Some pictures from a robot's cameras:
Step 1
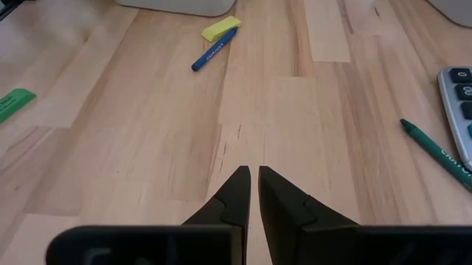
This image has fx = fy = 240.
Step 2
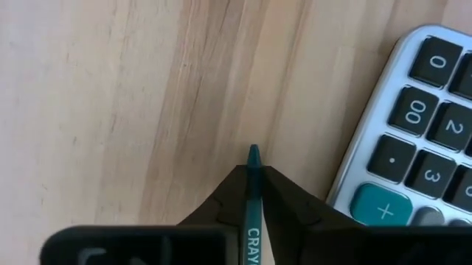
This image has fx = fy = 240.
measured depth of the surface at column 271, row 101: 10.8 cm
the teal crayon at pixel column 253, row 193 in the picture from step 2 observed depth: 10.3 cm
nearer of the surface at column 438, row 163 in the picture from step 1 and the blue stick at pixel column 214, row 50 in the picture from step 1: the surface at column 438, row 163 in the picture from step 1
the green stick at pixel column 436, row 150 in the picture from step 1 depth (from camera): 18.7 cm
